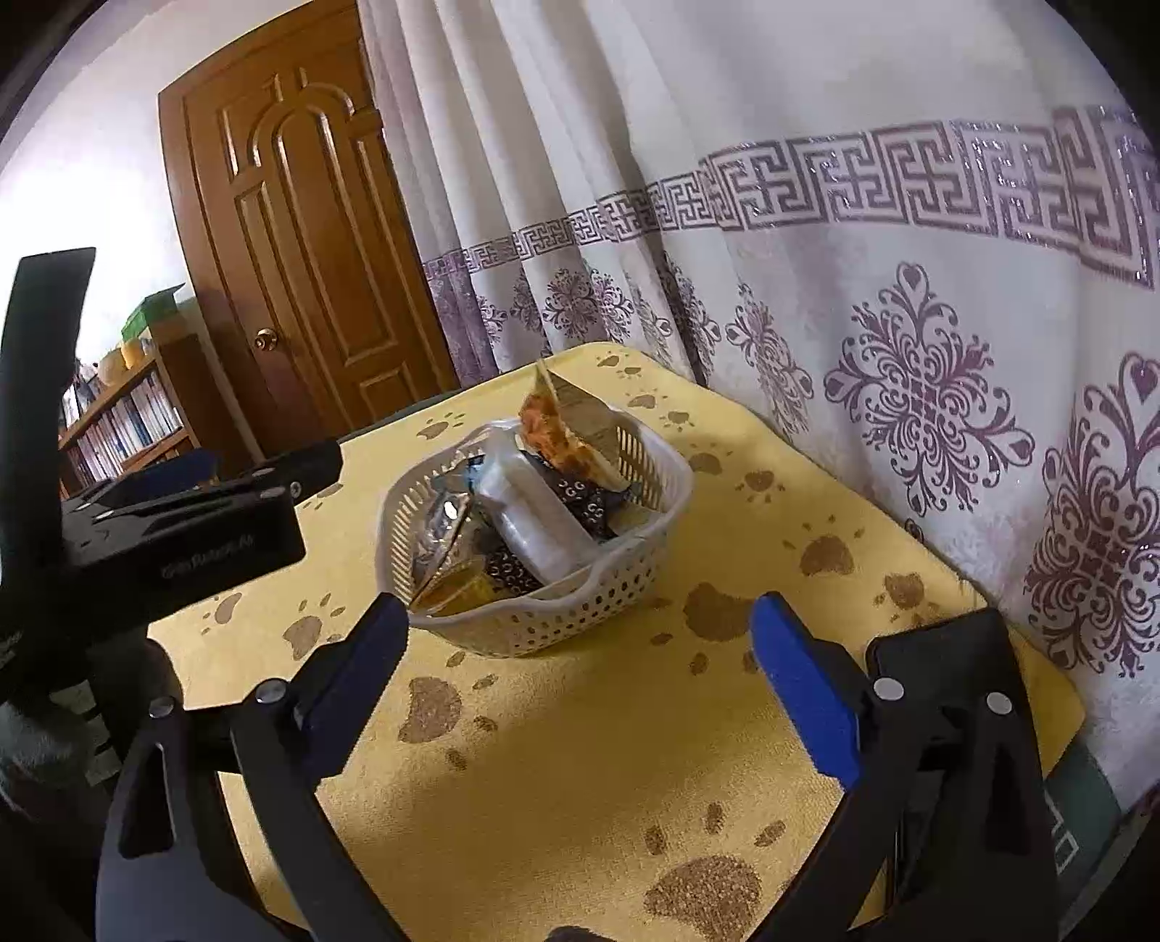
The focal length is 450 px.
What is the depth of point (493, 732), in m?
0.20
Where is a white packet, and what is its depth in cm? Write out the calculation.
Pixel: (537, 527)
Edge pixels: (496, 529), (551, 489)
Apparent size = √((551 − 496)² + (529 − 489)²) = 68 px
Actual size ≈ 3.2 cm
Depth = focal length × actual size / apparent size = 450 × 3.2 / 68 = 21.2 cm
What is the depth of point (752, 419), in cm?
35.3
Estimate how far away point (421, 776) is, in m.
0.18
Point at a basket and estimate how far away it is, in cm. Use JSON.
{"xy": [562, 609], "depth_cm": 16.7}
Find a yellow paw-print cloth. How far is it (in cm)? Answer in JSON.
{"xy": [626, 783], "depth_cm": 15.9}
